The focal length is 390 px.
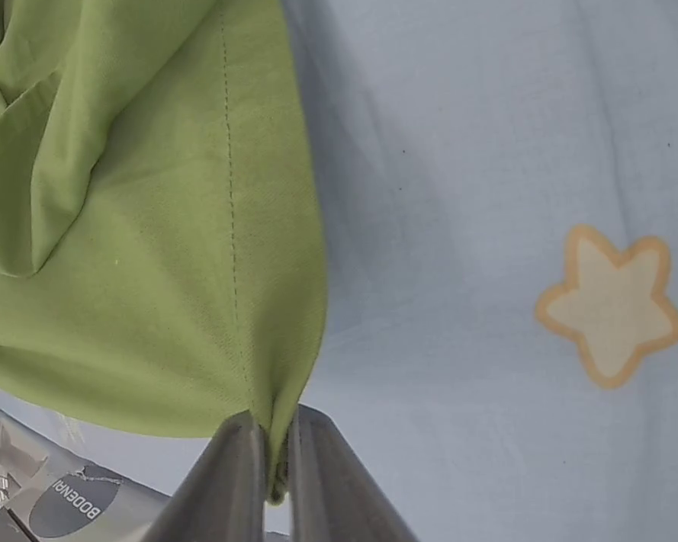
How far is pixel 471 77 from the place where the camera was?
3.43 inches

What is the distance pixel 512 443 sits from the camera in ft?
0.351

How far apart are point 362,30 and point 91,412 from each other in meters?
0.202

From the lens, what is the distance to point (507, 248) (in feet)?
0.310

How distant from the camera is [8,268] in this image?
164 mm

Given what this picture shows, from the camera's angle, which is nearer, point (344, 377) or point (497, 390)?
point (497, 390)

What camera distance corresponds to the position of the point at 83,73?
101 millimetres

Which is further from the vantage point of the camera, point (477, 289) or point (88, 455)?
point (88, 455)

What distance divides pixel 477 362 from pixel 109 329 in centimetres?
14.2

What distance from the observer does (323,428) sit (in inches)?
3.28

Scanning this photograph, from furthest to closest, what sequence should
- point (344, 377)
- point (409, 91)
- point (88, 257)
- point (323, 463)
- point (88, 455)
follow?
1. point (88, 455)
2. point (88, 257)
3. point (344, 377)
4. point (409, 91)
5. point (323, 463)

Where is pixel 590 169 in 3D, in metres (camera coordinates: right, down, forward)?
(0.057, -0.021, 0.081)

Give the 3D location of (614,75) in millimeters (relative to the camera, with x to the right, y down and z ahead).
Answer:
(63, -40, 73)

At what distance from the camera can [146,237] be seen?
13.3 centimetres

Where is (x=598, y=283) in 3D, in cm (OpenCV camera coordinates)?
(6.1, 0.4, 8.7)

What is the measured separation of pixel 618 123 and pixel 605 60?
0.014 m

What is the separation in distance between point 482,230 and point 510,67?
3.9 centimetres

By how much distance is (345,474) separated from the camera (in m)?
0.071

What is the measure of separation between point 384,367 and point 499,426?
3.7 centimetres

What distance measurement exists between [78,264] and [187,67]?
0.355 feet

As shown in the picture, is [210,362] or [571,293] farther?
[210,362]

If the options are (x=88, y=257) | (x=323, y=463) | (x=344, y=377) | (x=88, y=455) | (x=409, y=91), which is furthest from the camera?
(x=88, y=455)

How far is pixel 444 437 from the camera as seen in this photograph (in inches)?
4.59
